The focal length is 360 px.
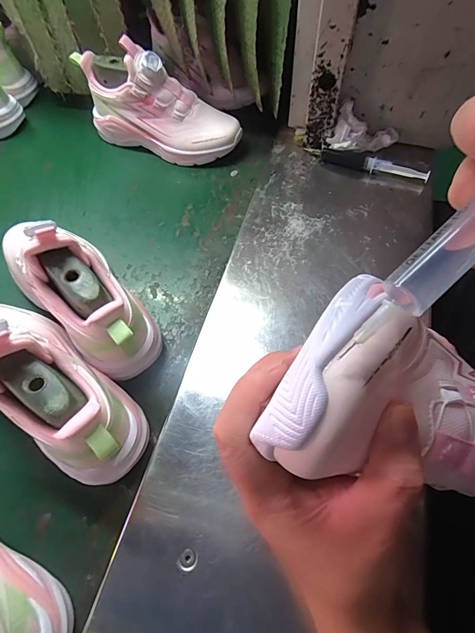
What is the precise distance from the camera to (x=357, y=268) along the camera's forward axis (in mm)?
424

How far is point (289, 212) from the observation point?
0.478m

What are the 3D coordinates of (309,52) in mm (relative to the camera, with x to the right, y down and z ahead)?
(96, -347, 469)

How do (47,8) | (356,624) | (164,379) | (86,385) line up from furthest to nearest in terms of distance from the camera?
(47,8) > (164,379) > (86,385) > (356,624)

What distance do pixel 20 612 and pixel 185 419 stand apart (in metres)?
0.170

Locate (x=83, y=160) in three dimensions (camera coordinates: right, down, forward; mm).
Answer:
(-250, -255, 598)

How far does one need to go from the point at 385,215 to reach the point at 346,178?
0.100 m

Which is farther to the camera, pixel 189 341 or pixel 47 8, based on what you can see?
pixel 47 8

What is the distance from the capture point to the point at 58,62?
0.598m

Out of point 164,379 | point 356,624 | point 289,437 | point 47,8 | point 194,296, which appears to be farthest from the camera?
point 47,8

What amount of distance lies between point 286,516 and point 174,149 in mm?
544

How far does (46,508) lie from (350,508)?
30.6 cm

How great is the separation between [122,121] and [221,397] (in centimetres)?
46.4

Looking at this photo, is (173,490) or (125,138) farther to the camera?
(125,138)

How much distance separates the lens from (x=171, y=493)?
0.314 m

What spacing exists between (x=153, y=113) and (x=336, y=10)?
28.0 centimetres

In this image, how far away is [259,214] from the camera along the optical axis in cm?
47.8

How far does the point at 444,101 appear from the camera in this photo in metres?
0.470

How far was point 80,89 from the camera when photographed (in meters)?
0.632

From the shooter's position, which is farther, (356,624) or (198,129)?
(198,129)

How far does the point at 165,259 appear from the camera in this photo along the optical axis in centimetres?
49.1

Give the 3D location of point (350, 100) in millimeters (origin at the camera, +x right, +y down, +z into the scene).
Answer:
(161, -304, 500)

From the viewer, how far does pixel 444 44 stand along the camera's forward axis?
0.425 metres
